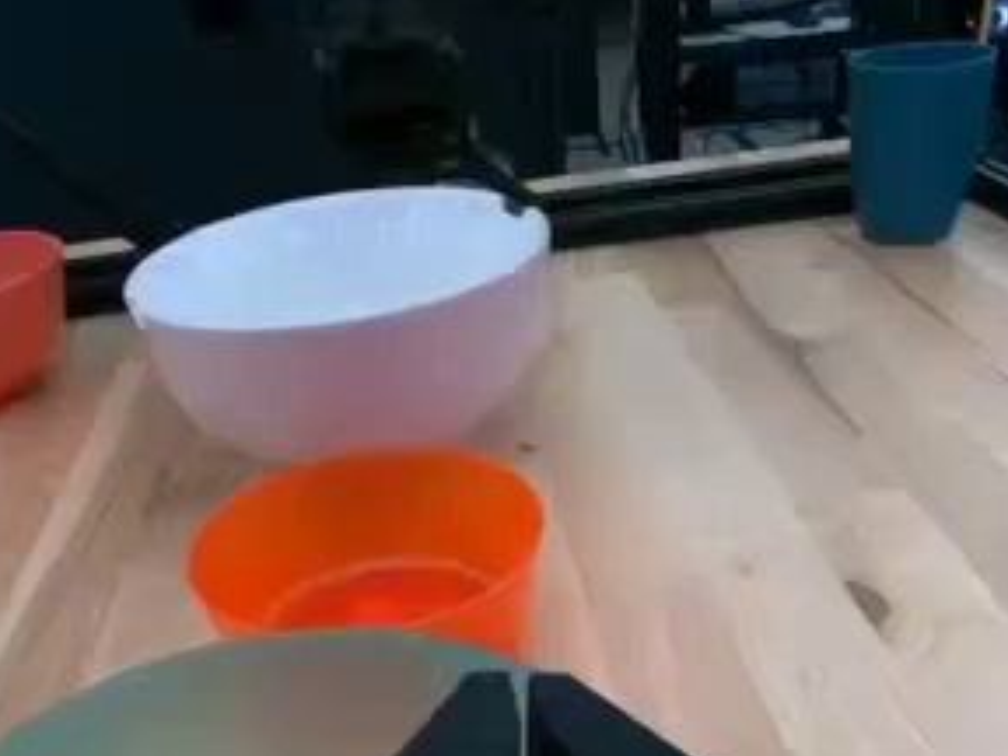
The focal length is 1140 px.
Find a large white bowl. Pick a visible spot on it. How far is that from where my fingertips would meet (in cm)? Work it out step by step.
Where the fingertips would meet: pixel (518, 713), depth: about 10.9 cm
Large white bowl: pixel (327, 351), depth: about 42.0 cm
Ahead = object depth - fingertip depth = 42.0 - 10.9 = 31.1 cm
Right of the fingertips: about -4.0 cm
Down from the fingertips: about -8.1 cm
Straight-line distance = sqrt(ahead^2 + right^2 + down^2) = sqrt(31.1^2 + (-4.0)^2 + (-8.1)^2) = 32.4 cm
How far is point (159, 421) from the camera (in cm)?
58.7
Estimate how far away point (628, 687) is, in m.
0.358
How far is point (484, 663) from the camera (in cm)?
27.4
